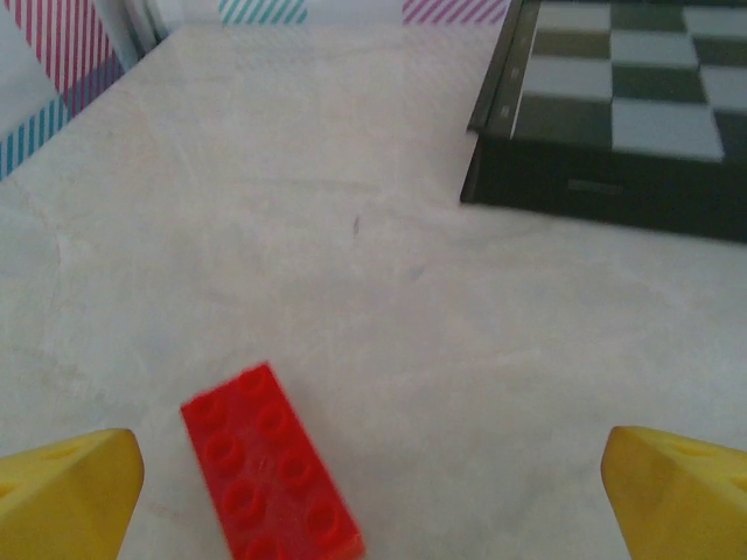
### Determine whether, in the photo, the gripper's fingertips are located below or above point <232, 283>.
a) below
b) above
a

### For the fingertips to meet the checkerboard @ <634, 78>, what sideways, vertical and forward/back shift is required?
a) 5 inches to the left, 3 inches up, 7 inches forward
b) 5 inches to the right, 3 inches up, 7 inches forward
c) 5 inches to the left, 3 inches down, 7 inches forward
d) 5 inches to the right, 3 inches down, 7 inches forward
b

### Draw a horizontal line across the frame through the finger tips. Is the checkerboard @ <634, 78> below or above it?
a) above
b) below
a

